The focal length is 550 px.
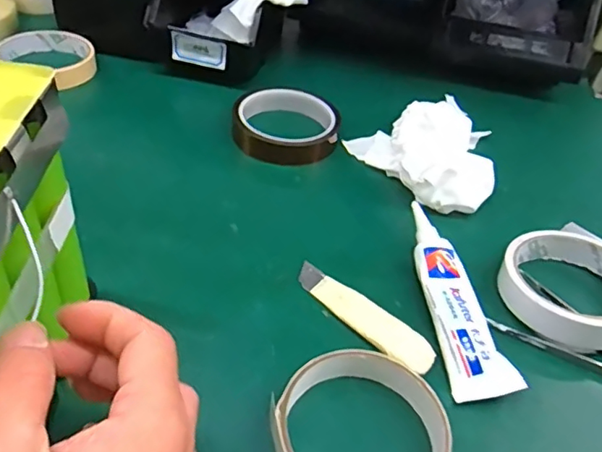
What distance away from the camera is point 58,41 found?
21.24 inches

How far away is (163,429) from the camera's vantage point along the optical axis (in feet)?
0.57

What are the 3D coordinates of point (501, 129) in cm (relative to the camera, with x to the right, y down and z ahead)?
(18.8, -9.0, 51.6)

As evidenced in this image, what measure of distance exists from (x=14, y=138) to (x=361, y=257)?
231 millimetres

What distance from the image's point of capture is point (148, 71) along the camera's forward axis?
54.7 cm

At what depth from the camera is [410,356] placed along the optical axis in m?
0.32

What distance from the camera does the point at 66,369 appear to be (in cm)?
21.8

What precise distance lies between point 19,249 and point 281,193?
22.4 centimetres

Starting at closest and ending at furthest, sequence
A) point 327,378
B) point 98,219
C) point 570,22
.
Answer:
point 327,378, point 98,219, point 570,22

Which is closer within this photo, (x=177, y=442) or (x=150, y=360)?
(x=177, y=442)

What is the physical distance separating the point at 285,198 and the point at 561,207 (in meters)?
0.22

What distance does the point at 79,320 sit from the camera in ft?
0.71

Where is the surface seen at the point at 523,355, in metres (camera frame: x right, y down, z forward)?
(0.132, 0.077, 0.327)

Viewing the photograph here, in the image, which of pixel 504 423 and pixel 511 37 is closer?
pixel 504 423

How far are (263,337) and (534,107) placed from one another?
401 mm

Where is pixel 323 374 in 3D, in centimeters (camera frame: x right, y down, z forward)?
(1.2, 8.1, 30.1)

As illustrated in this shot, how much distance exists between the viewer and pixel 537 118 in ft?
1.78

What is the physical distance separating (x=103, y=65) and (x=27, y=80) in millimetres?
339

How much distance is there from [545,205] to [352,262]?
0.18 m

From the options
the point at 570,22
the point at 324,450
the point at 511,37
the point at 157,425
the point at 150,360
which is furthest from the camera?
the point at 570,22

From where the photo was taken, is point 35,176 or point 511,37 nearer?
point 35,176

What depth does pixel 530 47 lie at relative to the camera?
0.54m

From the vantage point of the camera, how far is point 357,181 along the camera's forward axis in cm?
43.7
